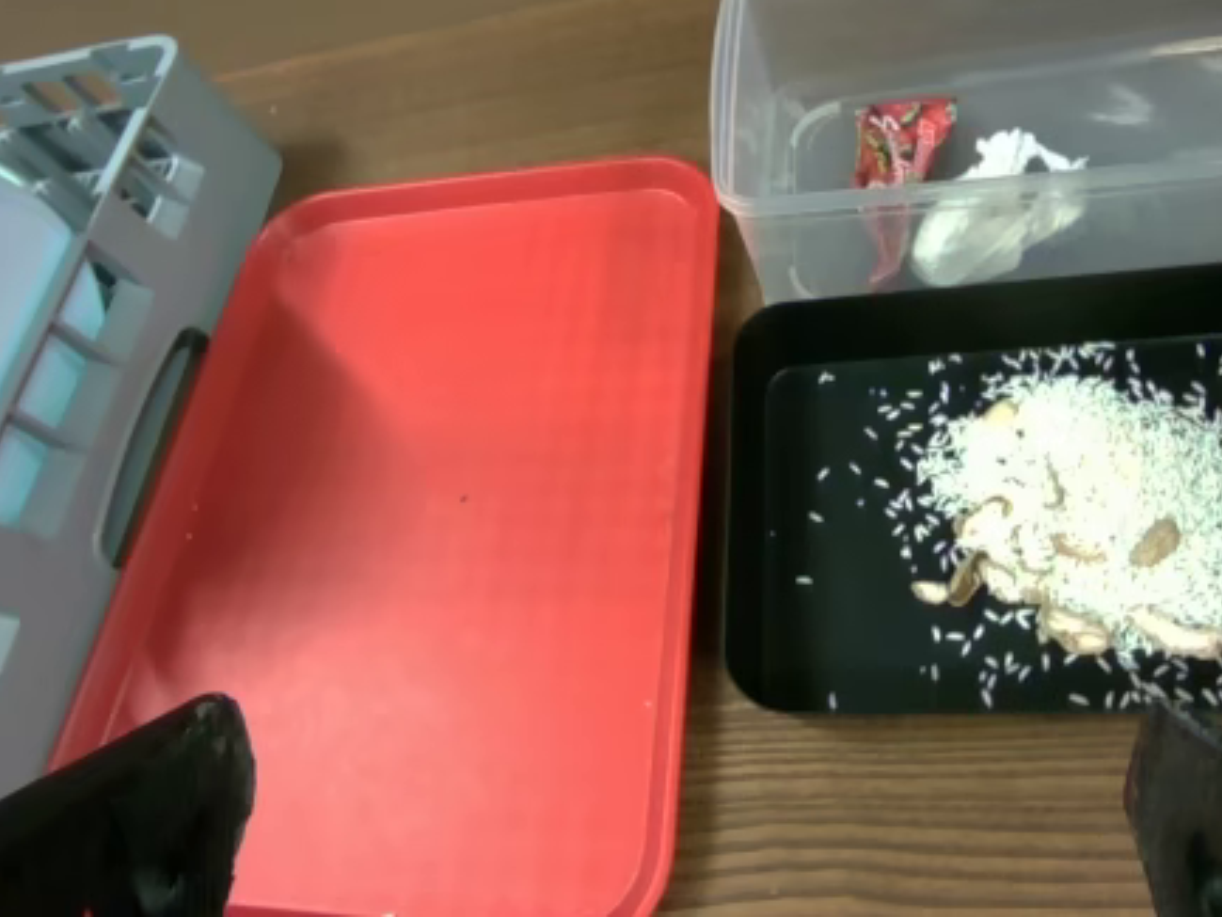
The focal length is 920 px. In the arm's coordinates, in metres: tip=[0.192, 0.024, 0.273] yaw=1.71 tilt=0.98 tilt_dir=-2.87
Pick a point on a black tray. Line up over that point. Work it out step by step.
Black tray: at (831, 647)
Spot straight below the gripper: (842, 894)
Error right in the image ≈ 0.002 m
Error up in the image ≈ 0.093 m
Image right, in the arm's axes = (cos(yaw), sin(yaw)) = (cos(1.71), sin(1.71)) = (-0.139, 0.990)
Image up, in the arm's axes = (-sin(yaw), cos(yaw)) = (-0.990, -0.139)
Move = error right × image right + error up × image up = 0.002 × (-0.139, 0.990) + 0.093 × (-0.990, -0.139) = (-0.092, -0.011) m
Target = tip + move = (0.192, 0.024) + (-0.092, -0.011) = (0.100, 0.013) m
Length of the move = √((-0.092)² + (-0.011)²) = 0.093 m
Already lined up (within 0.02 m)? 0.093 ≥ 0.02, so no
